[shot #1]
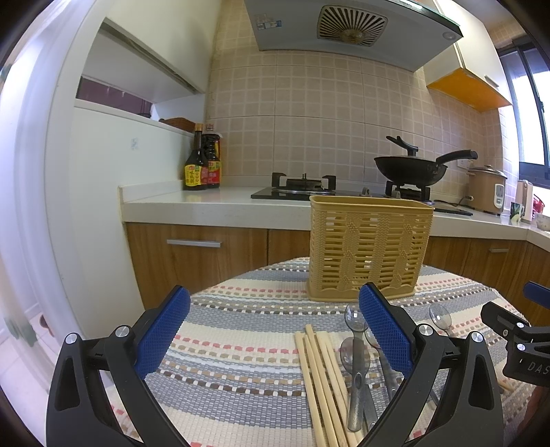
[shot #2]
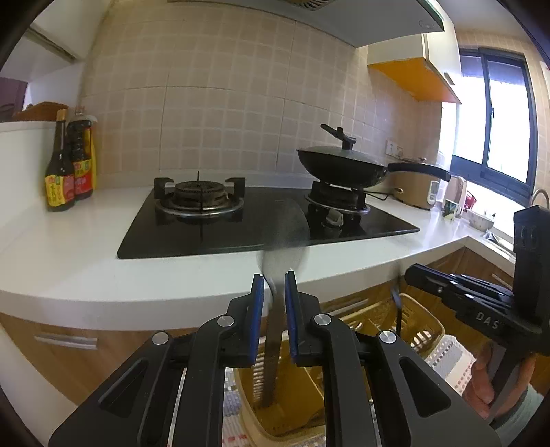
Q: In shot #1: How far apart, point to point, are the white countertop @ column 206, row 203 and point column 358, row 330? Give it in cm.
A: 37.1
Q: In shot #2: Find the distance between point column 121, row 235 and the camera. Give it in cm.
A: 29.5
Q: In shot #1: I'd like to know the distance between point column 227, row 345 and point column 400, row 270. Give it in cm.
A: 25.6
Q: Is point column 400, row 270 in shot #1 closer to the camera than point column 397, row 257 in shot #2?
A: yes
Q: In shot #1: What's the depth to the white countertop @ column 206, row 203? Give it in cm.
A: 43.3
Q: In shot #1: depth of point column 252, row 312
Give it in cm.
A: 27.0
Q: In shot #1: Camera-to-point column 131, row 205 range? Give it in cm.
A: 44.8
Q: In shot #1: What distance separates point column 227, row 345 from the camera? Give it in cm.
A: 21.0
